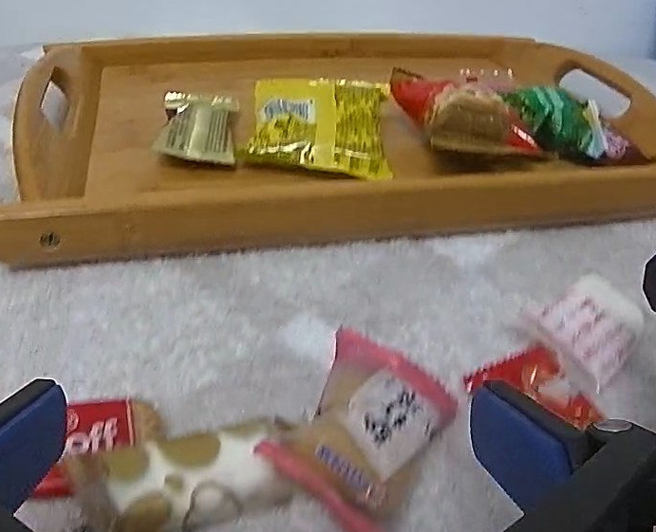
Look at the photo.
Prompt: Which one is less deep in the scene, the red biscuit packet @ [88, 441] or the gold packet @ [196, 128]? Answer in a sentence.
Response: Between the red biscuit packet @ [88, 441] and the gold packet @ [196, 128], the lens is nearest to the red biscuit packet.

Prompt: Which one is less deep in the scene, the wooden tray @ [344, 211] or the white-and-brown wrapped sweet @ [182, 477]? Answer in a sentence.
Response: Between the wooden tray @ [344, 211] and the white-and-brown wrapped sweet @ [182, 477], the lens is nearest to the white-and-brown wrapped sweet.

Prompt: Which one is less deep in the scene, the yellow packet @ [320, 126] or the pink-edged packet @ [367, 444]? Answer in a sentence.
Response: Between the yellow packet @ [320, 126] and the pink-edged packet @ [367, 444], the lens is nearest to the pink-edged packet.

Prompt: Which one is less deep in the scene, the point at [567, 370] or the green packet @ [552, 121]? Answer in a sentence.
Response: Between the point at [567, 370] and the green packet @ [552, 121], the lens is nearest to the point at [567, 370].

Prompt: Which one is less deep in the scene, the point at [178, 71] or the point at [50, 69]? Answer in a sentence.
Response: Between the point at [178, 71] and the point at [50, 69], the lens is nearest to the point at [50, 69].

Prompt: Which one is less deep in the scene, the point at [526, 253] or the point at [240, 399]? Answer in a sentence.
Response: Between the point at [526, 253] and the point at [240, 399], the lens is nearest to the point at [240, 399].

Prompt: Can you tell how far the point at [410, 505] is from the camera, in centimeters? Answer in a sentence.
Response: From the viewpoint of this photo, the point at [410, 505] is 19.7 cm away.

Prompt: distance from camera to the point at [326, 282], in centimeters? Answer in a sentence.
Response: The image puts the point at [326, 282] at a depth of 28.0 cm.

